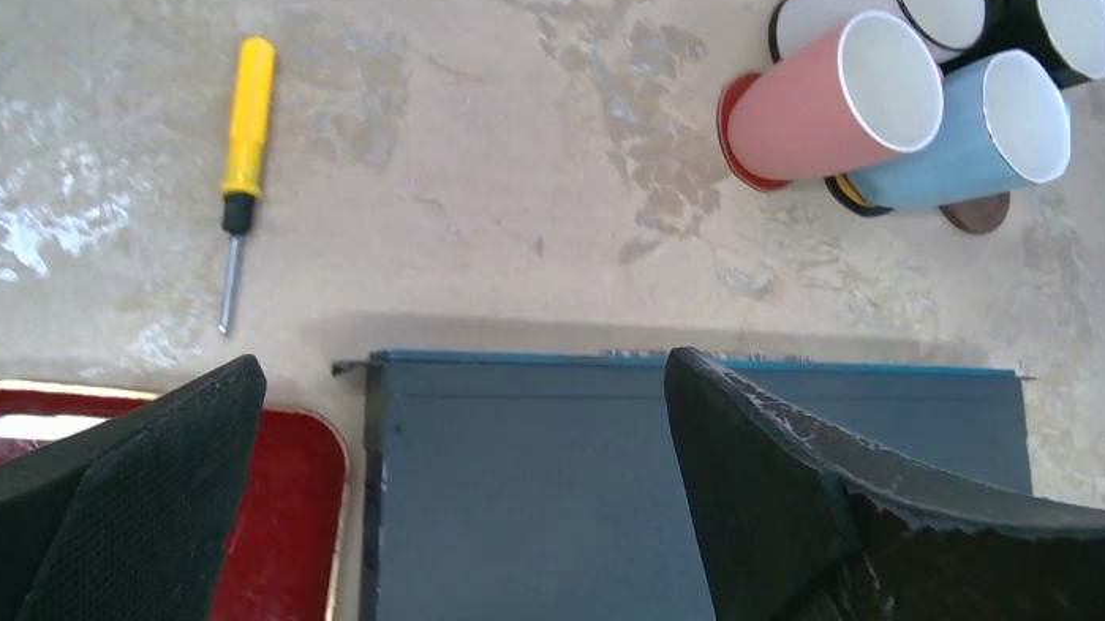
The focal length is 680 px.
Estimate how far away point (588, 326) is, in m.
0.39
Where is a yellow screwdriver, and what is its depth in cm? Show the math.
Pixel: (250, 114)
Opposite edges: (221, 332), (260, 39)
Span in pixels = √((260 - 221)² + (332 - 39)²) = 296 px
Real span ≈ 14.4 cm
Distance from the camera = focal length · real span / span in pixels = 680 · 14.4 / 296 = 33.1 cm
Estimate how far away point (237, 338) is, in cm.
32.2
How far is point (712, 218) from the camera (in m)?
0.44
